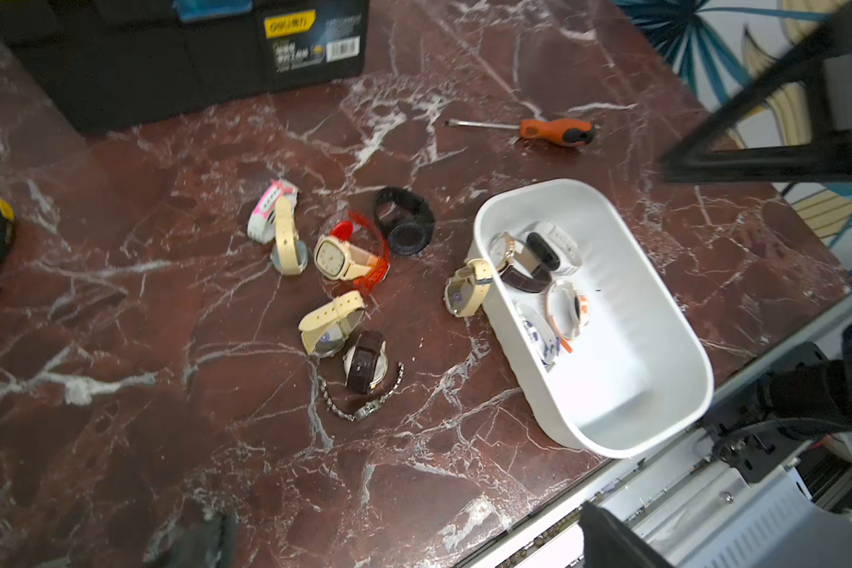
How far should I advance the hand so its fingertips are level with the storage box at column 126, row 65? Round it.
Roughly 34 cm.
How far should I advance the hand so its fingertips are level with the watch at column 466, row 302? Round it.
Roughly 25 cm.
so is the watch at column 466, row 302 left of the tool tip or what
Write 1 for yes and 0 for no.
0
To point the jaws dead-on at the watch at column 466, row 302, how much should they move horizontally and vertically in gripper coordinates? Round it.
6 cm right and 5 cm down.
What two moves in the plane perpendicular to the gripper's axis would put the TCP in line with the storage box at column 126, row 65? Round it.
26 cm left and 14 cm up.
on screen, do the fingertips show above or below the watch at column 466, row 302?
Below.
